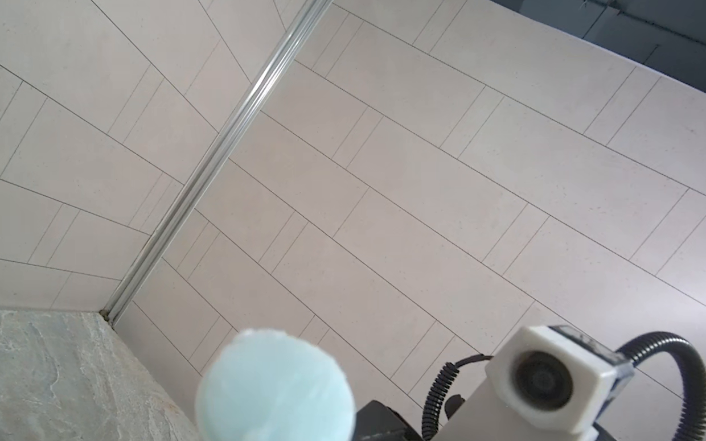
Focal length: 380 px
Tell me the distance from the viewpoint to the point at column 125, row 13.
It's about 52.1 centimetres away.
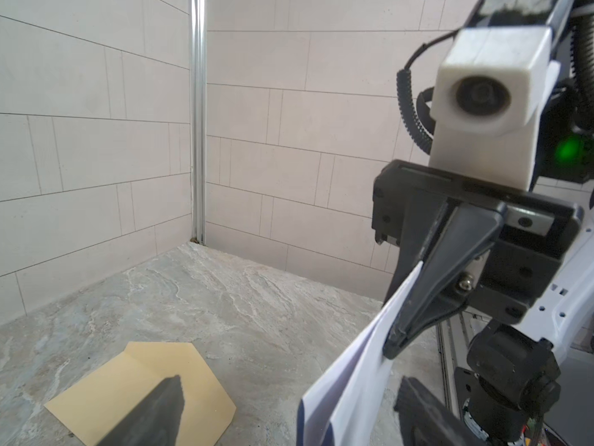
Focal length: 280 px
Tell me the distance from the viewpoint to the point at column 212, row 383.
It's about 41.8 centimetres away.
